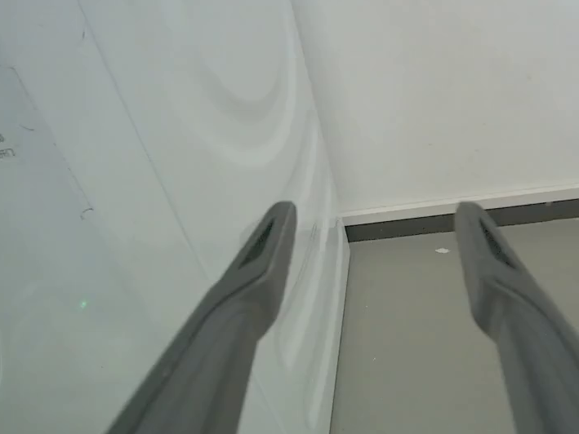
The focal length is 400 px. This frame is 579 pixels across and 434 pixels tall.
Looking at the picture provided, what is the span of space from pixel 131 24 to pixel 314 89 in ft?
1.50

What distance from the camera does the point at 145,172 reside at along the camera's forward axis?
22.6 cm

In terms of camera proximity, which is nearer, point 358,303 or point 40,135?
point 40,135

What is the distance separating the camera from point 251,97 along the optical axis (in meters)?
0.38

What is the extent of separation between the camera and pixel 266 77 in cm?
42.9

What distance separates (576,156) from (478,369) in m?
0.41

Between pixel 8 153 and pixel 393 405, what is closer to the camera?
pixel 8 153

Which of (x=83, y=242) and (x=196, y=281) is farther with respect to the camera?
(x=196, y=281)

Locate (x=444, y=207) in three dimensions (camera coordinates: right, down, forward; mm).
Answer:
(286, -17, 709)

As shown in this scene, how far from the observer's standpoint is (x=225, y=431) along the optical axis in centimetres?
6.9

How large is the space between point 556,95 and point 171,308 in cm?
64.0

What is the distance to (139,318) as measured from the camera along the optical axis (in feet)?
0.73

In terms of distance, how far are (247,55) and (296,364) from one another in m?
0.30

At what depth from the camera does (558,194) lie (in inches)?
25.39

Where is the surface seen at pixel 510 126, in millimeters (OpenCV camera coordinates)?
(368, -151, 610)

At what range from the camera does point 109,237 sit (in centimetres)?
20.0

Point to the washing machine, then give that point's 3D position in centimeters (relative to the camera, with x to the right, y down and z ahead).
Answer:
[91,145], at (-8.6, -3.2, 19.4)

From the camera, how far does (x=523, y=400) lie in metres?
0.07
